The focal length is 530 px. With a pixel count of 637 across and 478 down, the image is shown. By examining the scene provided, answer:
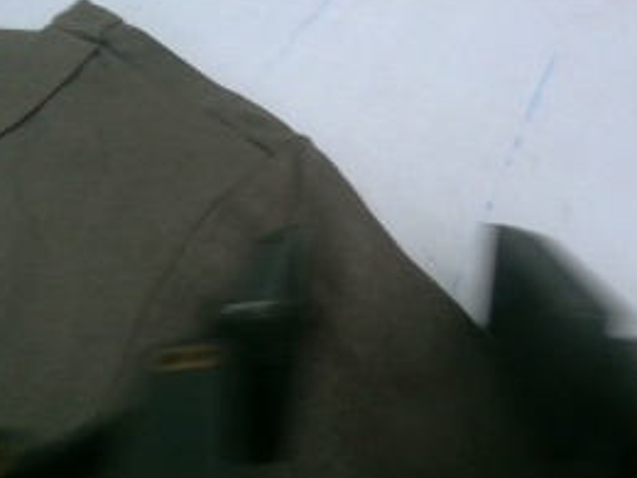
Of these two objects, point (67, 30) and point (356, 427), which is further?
point (67, 30)

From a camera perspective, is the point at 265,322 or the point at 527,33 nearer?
the point at 265,322

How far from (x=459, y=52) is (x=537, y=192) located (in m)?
0.052

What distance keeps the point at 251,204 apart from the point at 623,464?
3.01 inches

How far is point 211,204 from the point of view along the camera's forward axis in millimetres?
109

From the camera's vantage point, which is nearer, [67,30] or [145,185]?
[145,185]

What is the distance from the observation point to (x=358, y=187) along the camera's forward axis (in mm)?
128

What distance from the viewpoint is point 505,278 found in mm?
85

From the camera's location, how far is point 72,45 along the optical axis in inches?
6.24

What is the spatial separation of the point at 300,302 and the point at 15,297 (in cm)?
5.2

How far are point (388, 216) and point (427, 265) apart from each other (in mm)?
20

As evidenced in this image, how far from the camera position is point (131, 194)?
0.112 metres

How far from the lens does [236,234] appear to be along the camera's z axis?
0.337 feet

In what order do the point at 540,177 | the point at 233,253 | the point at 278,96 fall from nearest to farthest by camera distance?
the point at 233,253 → the point at 540,177 → the point at 278,96

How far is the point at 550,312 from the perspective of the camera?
73 millimetres

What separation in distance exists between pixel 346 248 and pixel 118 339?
0.139 feet

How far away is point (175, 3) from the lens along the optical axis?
6.81 inches

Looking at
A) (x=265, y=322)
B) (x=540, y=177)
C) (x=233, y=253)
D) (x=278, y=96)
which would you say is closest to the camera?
(x=265, y=322)

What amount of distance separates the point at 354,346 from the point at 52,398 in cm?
5.0

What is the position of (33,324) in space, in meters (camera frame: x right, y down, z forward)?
(-0.049, 0.015, 0.095)

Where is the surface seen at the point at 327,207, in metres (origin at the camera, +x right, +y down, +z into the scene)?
(0.002, -0.006, 0.106)

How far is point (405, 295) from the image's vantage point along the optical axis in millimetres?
92

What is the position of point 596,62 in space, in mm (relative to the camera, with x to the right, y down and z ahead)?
(80, -51, 148)
